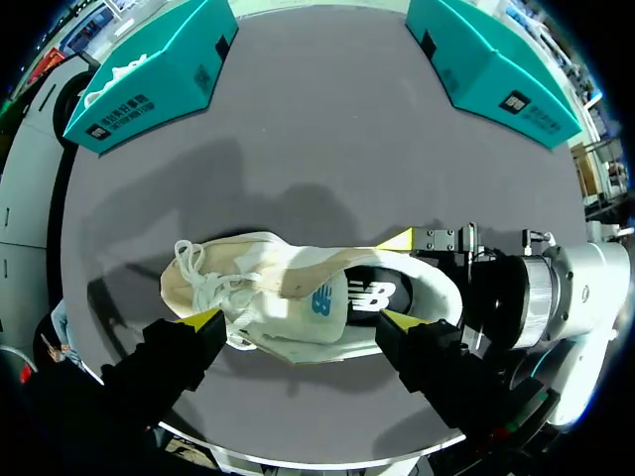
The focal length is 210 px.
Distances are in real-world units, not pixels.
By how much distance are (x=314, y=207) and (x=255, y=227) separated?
0.235ft

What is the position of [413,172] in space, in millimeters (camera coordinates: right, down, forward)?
(127, -81, 230)

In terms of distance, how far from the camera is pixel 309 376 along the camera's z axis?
0.220m

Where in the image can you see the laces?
(204, 287)

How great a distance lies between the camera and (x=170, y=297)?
0.182m

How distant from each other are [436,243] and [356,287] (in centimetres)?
8.5

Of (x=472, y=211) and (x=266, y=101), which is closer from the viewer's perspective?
(x=472, y=211)

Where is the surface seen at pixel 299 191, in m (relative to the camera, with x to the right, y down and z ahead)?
(-0.013, -0.052, 0.239)

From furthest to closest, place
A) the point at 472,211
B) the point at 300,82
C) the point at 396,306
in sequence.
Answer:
the point at 300,82, the point at 472,211, the point at 396,306

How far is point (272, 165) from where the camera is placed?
24.4 cm

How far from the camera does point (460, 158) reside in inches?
8.87

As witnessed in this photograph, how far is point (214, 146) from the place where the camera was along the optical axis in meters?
0.254

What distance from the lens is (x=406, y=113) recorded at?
23.6cm

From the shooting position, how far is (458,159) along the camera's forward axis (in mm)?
226

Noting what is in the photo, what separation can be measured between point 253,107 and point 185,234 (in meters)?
0.203

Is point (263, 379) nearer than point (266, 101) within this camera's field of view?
Yes

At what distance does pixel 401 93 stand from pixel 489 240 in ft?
0.816

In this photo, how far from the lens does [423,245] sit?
17.1cm
